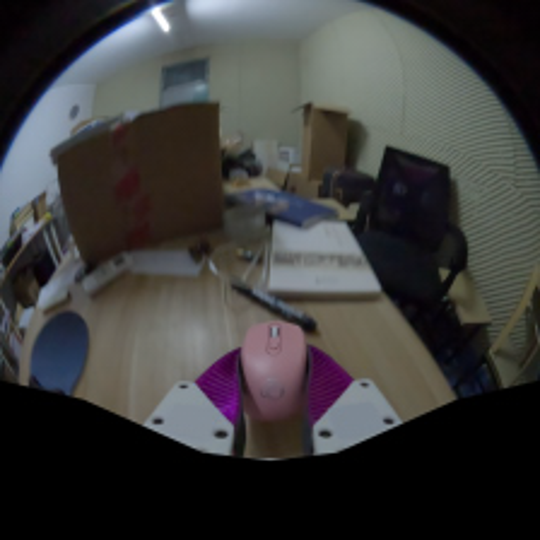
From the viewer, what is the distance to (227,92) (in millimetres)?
2507

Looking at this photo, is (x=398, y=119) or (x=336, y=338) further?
(x=398, y=119)

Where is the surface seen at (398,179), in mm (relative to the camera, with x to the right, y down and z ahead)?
(739, -517, 964)

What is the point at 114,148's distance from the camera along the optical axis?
0.283 m

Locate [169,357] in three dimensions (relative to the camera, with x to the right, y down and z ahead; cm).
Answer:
(-12.3, 10.9, 22.1)

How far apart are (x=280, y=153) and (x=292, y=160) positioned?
0.252m

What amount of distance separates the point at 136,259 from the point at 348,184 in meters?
1.596

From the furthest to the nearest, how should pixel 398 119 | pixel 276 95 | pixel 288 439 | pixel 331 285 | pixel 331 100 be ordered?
pixel 276 95 → pixel 331 100 → pixel 398 119 → pixel 331 285 → pixel 288 439

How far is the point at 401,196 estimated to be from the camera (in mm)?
982

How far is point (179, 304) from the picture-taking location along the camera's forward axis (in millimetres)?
296

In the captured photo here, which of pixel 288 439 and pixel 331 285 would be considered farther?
pixel 331 285

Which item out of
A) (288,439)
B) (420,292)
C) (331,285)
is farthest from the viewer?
(420,292)

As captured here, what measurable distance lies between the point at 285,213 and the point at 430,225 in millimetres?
961

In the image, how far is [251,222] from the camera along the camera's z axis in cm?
42.9

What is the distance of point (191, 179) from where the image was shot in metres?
0.402

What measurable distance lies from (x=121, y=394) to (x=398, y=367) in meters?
0.339

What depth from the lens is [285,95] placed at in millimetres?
2687

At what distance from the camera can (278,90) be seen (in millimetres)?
2618

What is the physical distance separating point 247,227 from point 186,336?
0.255 m

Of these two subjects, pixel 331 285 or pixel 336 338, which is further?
pixel 331 285

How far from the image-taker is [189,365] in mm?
216

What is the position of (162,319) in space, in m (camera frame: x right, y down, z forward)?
(-0.156, 0.072, 0.271)

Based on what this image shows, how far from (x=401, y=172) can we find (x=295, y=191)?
4.869 ft
